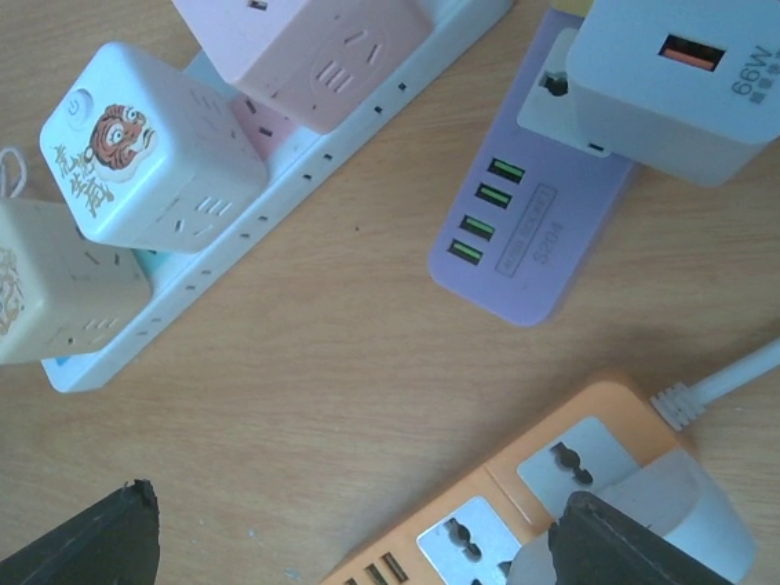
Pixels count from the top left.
Lateral offset direction of the beige adapter @ (43, 293) relative to the TCP: left or right?
Answer: left
I need the approach-axis distance from the fingertips to the white plug @ (670, 497). Answer in inches.
Answer: about 1.3 in
Report the distance the beige adapter @ (43, 293) lies ahead of the fingertips along the gripper's heading. Answer in inches.
Answer: about 4.9 in
How far is the white plug @ (670, 497) displaced sideways from the gripper fingers, in inches?
Answer: 3.1 in to the right
